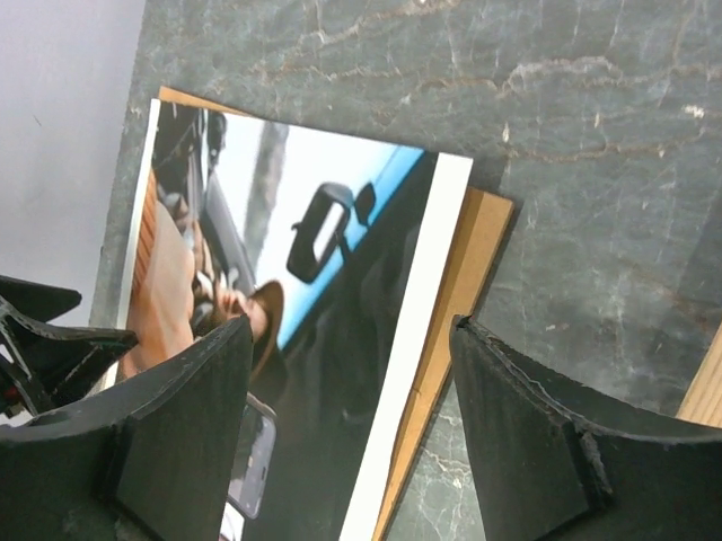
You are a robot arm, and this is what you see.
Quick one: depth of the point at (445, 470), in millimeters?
195mm, roughly.
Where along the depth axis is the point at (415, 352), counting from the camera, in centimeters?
Roughly 20.4cm from the viewpoint.
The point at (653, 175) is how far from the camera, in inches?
The depth is 5.9in.
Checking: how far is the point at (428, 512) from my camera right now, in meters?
That's 0.199m.
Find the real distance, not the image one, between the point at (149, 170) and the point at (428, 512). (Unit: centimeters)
Around 31.8cm.
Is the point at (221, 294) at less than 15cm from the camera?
no
